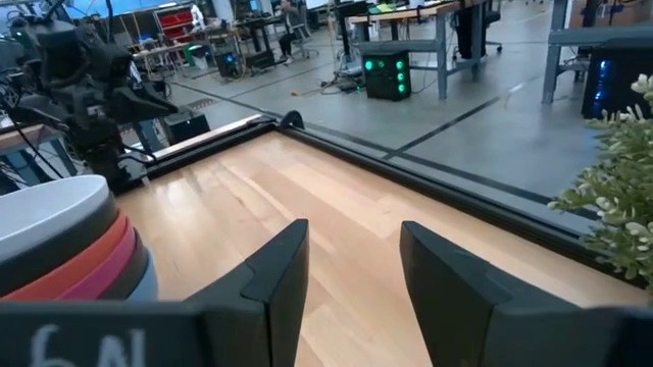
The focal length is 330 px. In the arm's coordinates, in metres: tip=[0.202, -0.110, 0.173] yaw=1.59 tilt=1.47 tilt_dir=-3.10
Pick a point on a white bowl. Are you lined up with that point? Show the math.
White bowl: pixel (42, 209)
Going straight down, the gripper lands: below the picture
Offset right in the picture ≈ -0.296 m
Offset up in the picture ≈ 0.172 m
Picture right, in the arm's axes = (cos(yaw), sin(yaw)) = (cos(1.59), sin(1.59)) = (-0.019, 1.000)
Picture up, in the arm's axes = (-sin(yaw), cos(yaw)) = (-1.000, -0.019)
Move = offset right · picture right + offset up · picture up = -0.296 · (-0.019, 1.000) + 0.172 · (-1.000, -0.019) = (-0.166, -0.299) m
New position = tip + move = (0.202, -0.110) + (-0.166, -0.299) = (0.036, -0.409) m
Distance to move = √((-0.166)² + (-0.299)²) = 0.342 m
Lined up (within 0.02 m)? 0.342 ≥ 0.02, so no
